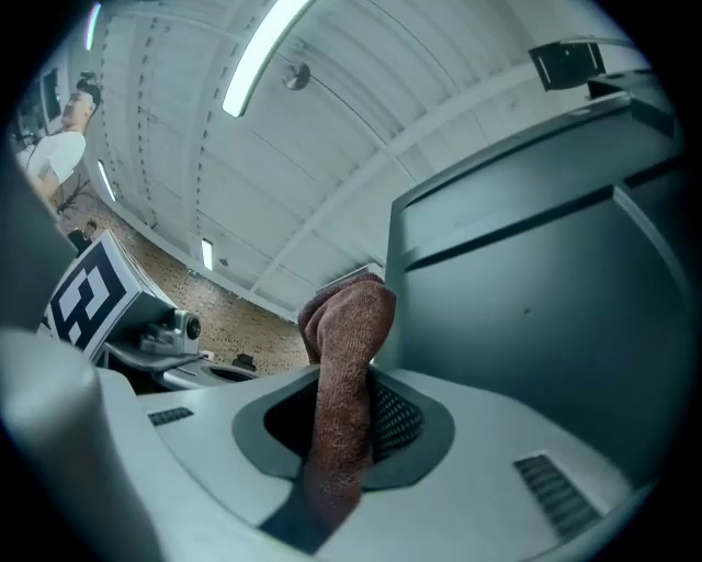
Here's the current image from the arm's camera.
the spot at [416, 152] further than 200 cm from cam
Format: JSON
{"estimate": false}
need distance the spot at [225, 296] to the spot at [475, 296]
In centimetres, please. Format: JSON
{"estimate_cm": 429.5}
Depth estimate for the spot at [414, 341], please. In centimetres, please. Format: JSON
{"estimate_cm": 13.2}
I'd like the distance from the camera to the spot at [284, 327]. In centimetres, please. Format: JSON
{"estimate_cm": 393.6}
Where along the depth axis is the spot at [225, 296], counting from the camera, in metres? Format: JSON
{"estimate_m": 3.232}
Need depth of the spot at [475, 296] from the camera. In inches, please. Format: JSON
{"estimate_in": 4.3}
